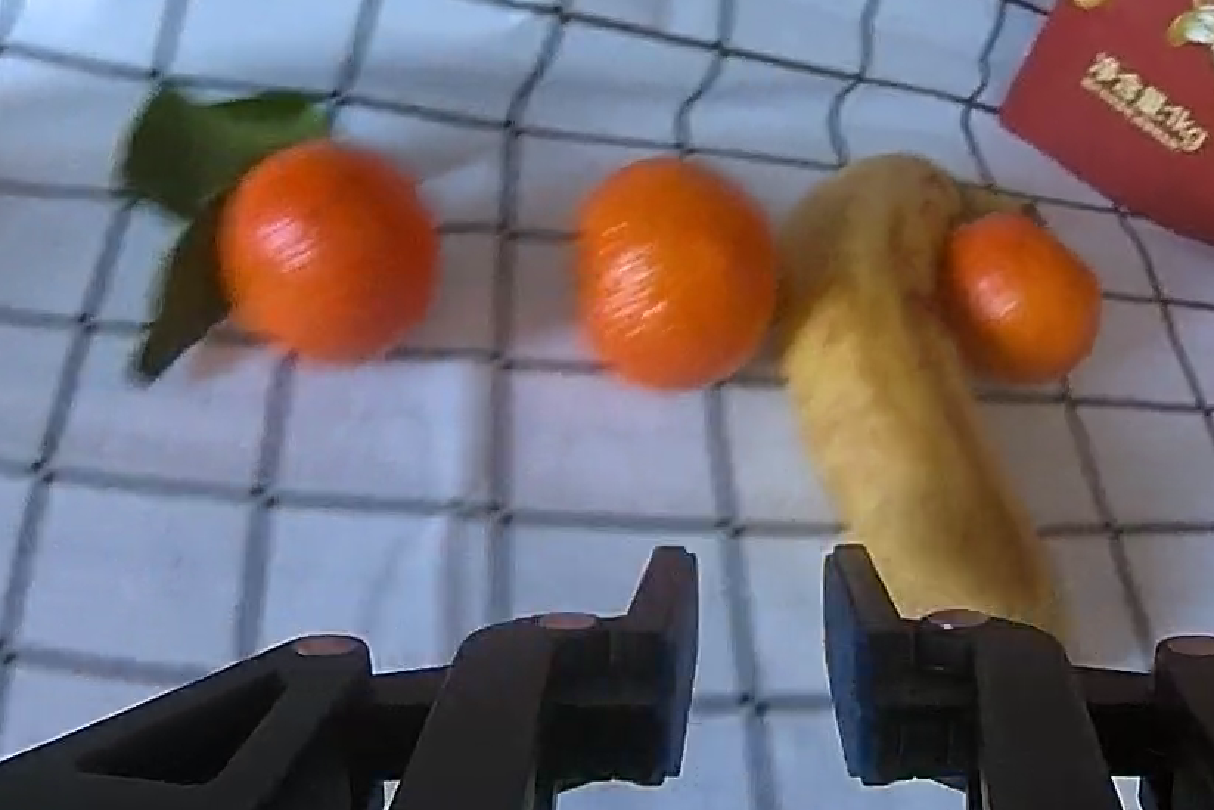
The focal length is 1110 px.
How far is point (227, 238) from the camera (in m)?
0.20
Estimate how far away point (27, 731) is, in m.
0.15
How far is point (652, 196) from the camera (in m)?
0.22
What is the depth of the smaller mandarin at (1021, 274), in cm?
25.9
